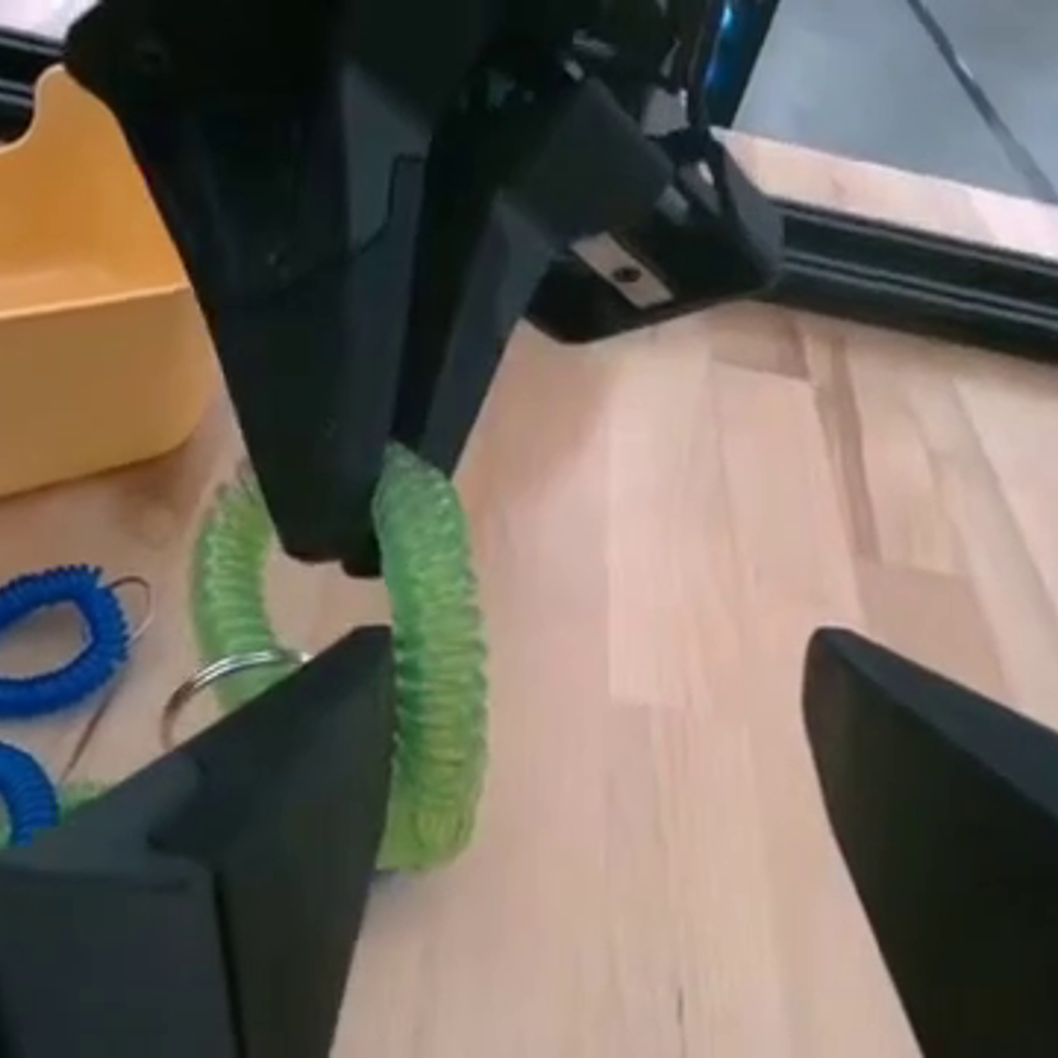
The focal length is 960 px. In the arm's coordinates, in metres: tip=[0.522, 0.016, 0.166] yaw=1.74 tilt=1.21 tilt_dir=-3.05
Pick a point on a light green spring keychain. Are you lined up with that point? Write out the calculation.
Light green spring keychain: pixel (418, 683)
Going straight down, the gripper lands: below the image
Offset right in the image ≈ -0.019 m
Offset up in the image ≈ 0.001 m
Image right, in the arm's axes = (cos(yaw), sin(yaw)) = (cos(1.74), sin(1.74)) = (-0.168, 0.986)
Image up, in the arm's axes = (-sin(yaw), cos(yaw)) = (-0.986, -0.168)
Move = offset right * image right + offset up * image up = -0.019 * (-0.168, 0.986) + 0.001 * (-0.986, -0.168) = (0.002, -0.019) m
New position = tip + move = (0.522, 0.016) + (0.002, -0.019) = (0.524, -0.003) m
Distance to move = sqrt(0.002^2 + (-0.019)^2) = 0.019 m
Lined up (within 0.02 m)? 0.019 < 0.02, so yes
